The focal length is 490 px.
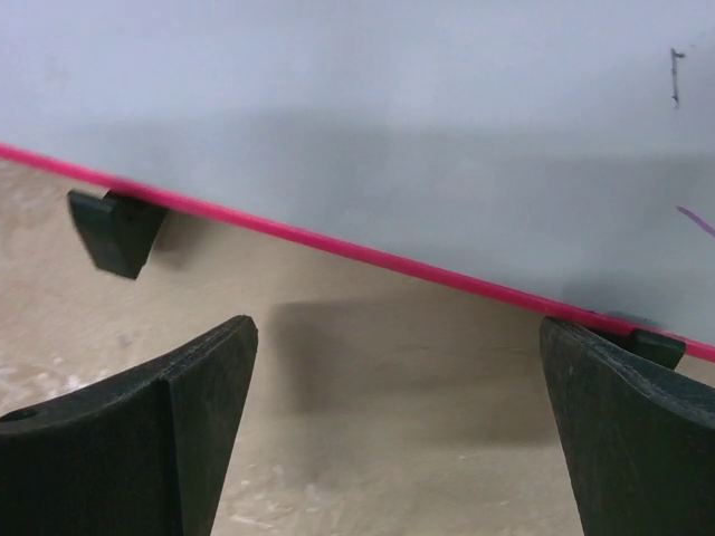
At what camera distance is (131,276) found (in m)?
0.155

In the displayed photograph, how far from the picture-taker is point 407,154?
4.95 inches

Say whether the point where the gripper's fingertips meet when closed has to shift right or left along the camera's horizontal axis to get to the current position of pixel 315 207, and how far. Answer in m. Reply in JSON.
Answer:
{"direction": "left", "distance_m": 0.024}

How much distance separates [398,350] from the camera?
16.0 centimetres

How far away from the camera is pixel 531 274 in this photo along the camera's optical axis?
131 millimetres

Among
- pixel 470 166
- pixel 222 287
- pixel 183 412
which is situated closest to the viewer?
pixel 183 412

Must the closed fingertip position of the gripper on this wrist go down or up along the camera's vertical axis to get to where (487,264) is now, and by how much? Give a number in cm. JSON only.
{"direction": "up", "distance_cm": 1.9}

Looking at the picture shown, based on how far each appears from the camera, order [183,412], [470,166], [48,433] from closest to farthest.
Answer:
[48,433], [183,412], [470,166]

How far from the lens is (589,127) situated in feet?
0.378

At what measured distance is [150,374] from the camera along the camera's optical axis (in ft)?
0.330

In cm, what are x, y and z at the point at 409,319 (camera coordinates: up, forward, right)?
(-1.7, 16.0, 1.7)

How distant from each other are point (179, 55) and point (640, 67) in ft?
0.371

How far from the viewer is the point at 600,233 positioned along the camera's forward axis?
12.4 cm

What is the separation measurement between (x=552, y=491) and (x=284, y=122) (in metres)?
0.141

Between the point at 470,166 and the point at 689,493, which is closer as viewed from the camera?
the point at 689,493

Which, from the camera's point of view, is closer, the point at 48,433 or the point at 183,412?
the point at 48,433

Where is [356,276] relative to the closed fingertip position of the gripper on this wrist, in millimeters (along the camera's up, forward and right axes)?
(15, 13, -12)

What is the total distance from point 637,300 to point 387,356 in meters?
0.078

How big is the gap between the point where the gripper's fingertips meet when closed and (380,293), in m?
0.016

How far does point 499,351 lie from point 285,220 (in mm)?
80

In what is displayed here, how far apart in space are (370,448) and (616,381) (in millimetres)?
90

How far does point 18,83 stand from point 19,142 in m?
0.017

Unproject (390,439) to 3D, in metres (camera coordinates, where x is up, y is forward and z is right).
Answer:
(-0.057, 0.159, 0.011)

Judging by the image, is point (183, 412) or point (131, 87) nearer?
point (183, 412)

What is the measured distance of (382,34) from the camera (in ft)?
0.381

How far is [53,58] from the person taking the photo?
135 mm

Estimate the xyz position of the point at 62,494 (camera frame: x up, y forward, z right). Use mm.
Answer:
(-31, 69, -40)
